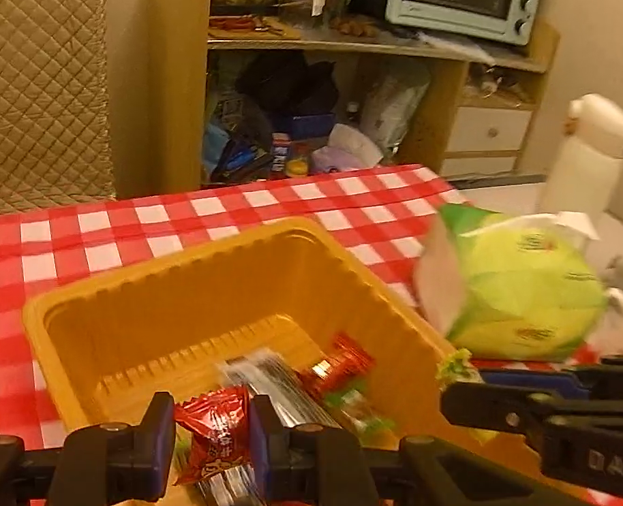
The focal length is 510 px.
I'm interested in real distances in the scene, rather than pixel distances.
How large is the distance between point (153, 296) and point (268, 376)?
0.09m

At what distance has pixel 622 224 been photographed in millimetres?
642

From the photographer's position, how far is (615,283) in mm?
473

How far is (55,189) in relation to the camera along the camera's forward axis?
3.178 ft

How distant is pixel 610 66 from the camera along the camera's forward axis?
993 mm

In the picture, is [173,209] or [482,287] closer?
[482,287]

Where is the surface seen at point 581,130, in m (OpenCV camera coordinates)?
(0.254, -0.113, 0.414)

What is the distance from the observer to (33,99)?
2.796 feet

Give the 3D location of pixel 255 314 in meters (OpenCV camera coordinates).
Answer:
(-0.041, 0.045, 0.371)

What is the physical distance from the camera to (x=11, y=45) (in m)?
0.78

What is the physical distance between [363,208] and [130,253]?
24.2cm

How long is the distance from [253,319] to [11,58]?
30.92 inches

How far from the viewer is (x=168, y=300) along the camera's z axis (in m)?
0.32

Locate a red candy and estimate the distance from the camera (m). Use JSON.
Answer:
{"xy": [215, 436], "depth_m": 0.133}

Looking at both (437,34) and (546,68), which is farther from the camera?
(546,68)

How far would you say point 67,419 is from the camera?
21.1 cm

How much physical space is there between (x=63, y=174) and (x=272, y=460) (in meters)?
1.02

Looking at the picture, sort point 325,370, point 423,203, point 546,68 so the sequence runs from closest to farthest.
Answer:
point 325,370 < point 423,203 < point 546,68
